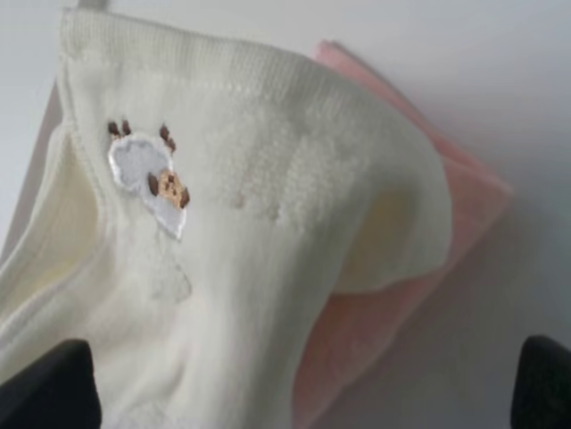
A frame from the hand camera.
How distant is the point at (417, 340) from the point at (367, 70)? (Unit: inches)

It comes to 4.7 in.

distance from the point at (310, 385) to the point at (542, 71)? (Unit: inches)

That's roughly 6.2 in.

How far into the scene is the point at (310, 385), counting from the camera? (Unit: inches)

I'd say 9.4 in.

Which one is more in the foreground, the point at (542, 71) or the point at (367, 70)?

That's the point at (542, 71).

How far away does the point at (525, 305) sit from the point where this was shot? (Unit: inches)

I'd estimate 8.0 in.

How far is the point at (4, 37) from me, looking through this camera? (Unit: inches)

The camera is 14.8 in from the point at (4, 37).

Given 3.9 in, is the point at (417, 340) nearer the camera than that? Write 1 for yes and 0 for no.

0

